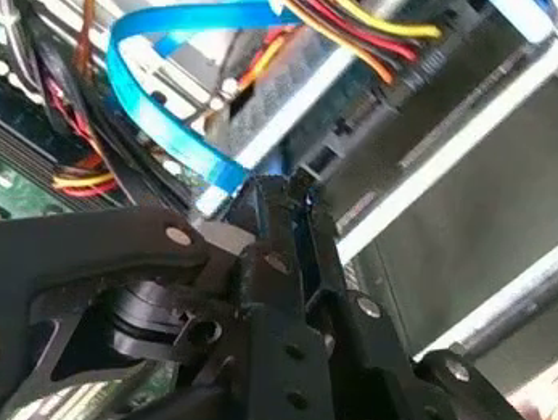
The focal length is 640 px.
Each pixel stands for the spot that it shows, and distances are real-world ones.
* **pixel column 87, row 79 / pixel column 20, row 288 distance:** 0.190 meters
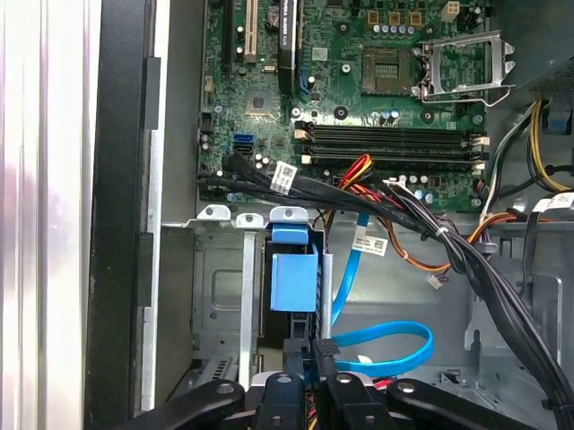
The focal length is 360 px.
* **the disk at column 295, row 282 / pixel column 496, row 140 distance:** 0.258 meters
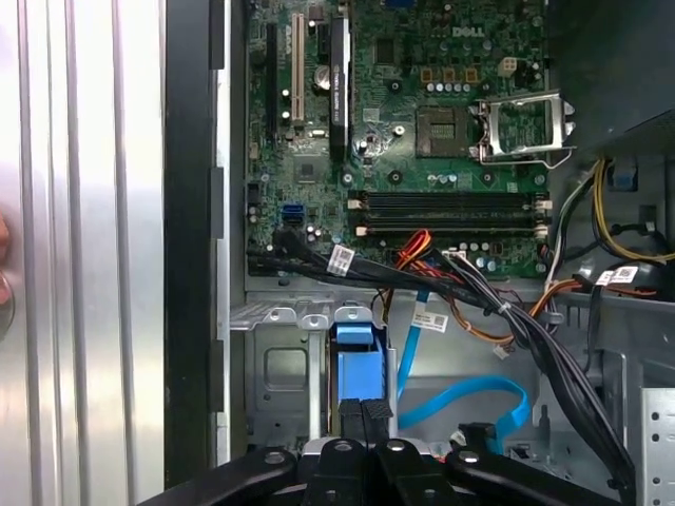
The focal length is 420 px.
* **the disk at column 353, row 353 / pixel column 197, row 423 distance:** 0.075 meters
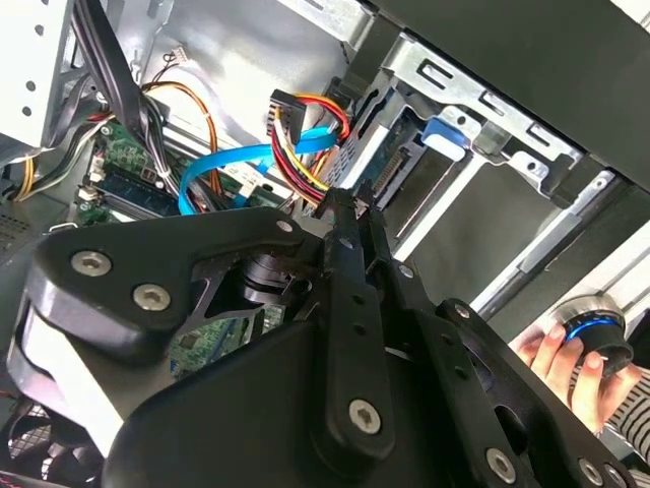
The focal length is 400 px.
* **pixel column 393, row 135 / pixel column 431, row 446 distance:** 0.127 meters
